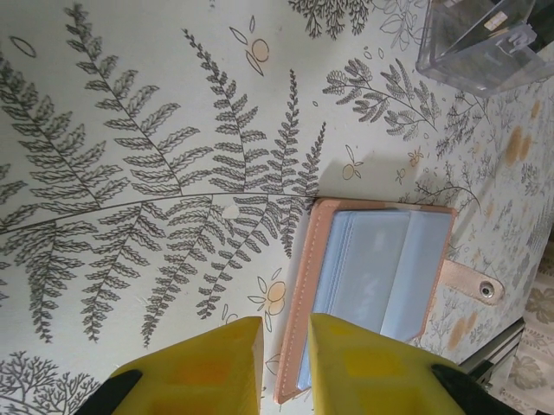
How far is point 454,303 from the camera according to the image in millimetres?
327

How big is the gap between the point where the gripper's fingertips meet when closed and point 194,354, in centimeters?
3.1

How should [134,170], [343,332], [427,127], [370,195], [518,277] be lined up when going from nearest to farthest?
[343,332] → [134,170] → [370,195] → [427,127] → [518,277]

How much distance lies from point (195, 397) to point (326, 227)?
106mm

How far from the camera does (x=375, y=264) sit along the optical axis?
183 mm

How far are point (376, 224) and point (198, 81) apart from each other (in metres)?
0.112

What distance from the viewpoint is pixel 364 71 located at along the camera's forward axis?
15.5cm

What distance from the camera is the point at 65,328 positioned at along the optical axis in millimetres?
98

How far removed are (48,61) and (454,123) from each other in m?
0.233

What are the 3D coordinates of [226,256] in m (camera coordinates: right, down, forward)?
(-0.021, 0.019, 0.129)

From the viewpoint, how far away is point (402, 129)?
0.618 feet

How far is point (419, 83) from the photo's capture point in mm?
189

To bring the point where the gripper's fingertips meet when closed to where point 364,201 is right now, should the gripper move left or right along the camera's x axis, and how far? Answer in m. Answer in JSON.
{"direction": "right", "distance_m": 0.042}

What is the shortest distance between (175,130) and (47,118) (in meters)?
0.033

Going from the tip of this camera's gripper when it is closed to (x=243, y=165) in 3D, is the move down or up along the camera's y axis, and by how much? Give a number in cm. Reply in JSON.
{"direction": "up", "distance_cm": 5.0}

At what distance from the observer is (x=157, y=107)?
9.9cm

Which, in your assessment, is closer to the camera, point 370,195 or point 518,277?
point 370,195

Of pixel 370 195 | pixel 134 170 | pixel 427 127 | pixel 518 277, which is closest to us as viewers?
pixel 134 170

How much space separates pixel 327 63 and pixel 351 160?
0.048 metres

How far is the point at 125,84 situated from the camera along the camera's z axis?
0.092 metres

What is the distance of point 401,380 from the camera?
0.059m

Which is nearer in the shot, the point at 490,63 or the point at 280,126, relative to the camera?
the point at 280,126

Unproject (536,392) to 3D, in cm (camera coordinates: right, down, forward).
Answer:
(48.7, 35.0, 63.6)

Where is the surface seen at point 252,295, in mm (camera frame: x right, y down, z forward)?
(-12, 37, 144)

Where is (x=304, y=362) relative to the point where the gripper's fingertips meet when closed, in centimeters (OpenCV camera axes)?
(1.0, 4.4, 7.5)
